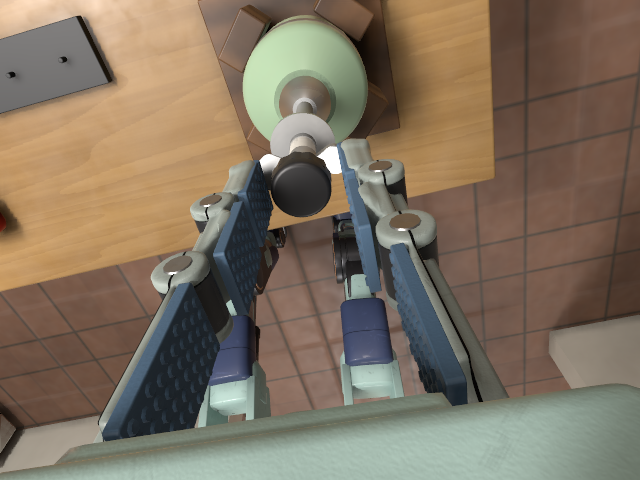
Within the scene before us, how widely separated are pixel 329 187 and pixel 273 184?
0.023m

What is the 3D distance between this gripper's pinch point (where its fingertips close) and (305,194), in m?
0.005

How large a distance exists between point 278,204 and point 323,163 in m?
0.025

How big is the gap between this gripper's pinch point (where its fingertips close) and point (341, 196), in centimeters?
32.8

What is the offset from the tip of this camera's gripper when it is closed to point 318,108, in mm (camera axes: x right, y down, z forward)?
(6, -71, 115)

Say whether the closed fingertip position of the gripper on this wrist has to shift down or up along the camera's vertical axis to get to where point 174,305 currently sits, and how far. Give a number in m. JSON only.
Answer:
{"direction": "down", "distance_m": 0.033}

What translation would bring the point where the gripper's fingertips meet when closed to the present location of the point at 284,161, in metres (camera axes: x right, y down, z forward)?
(-0.008, -0.015, 0.005)

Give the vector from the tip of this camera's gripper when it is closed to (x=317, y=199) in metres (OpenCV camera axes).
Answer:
(0.006, 0.000, 0.006)

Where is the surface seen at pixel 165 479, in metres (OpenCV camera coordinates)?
(-0.016, 0.025, 0.045)

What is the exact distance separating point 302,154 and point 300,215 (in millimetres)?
25

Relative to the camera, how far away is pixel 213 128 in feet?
1.474

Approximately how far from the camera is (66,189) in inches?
19.01

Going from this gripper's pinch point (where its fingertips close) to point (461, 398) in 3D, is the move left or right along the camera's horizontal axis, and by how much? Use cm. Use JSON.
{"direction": "right", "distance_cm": 3.0}

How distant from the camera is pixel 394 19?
1.307 feet

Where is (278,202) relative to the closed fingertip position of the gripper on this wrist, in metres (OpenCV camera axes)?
(-0.010, 0.002, 0.007)

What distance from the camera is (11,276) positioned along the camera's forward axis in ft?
1.787

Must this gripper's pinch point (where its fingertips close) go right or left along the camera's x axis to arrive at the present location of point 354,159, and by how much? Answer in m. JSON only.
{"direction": "right", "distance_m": 0.020}

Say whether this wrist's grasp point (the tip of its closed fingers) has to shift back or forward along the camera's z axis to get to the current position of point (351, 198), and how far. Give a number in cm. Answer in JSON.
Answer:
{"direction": "back", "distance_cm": 3.7}

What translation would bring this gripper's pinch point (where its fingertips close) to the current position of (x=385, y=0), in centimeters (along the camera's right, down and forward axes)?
(6.7, -20.3, 22.1)

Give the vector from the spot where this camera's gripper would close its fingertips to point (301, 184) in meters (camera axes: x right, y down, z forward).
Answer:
(-0.001, -0.005, 0.002)
